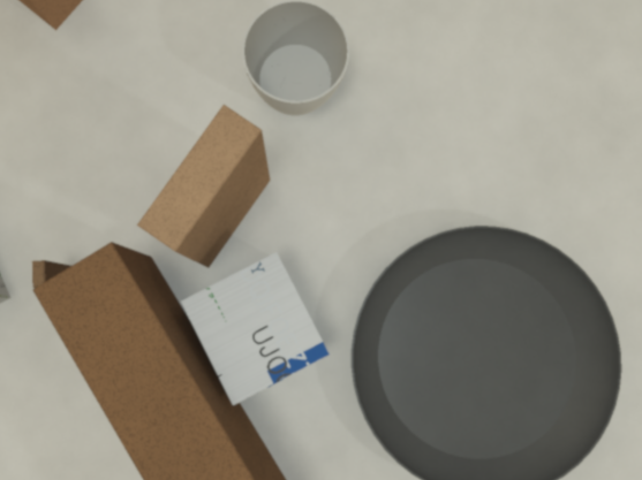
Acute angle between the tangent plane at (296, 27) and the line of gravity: 10°
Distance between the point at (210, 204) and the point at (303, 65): 0.172 metres
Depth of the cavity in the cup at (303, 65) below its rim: 0.047 metres
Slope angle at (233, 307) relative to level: 0°
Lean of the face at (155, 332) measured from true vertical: 89°
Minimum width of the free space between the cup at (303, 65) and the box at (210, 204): 0.035 metres
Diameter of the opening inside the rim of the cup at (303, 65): 0.064 metres
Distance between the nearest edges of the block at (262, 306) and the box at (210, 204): 0.017 metres
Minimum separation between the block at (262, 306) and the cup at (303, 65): 0.093 metres
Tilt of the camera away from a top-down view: 7°
